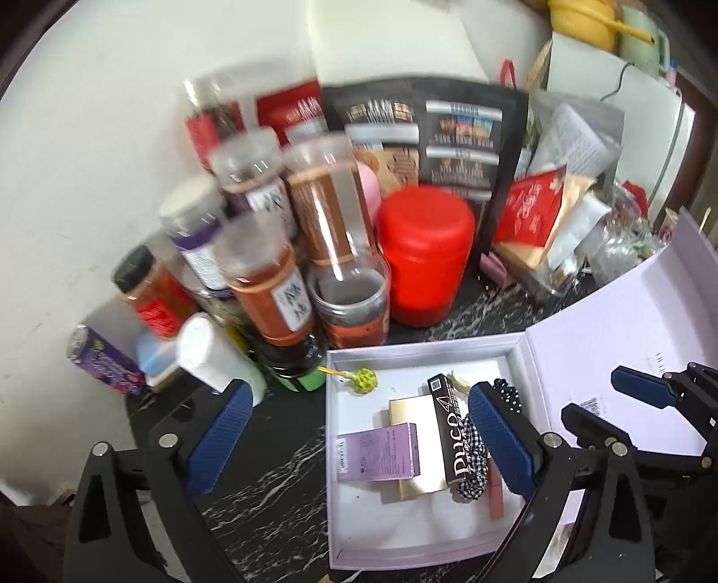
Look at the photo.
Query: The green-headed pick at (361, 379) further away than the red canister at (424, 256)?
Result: Yes
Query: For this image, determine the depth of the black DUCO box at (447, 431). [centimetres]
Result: 23.5 cm
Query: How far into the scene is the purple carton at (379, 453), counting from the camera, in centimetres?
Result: 22.0 cm
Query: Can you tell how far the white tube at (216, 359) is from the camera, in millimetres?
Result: 219 mm
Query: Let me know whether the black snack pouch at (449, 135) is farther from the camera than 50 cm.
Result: No
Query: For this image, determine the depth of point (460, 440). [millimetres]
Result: 226 mm
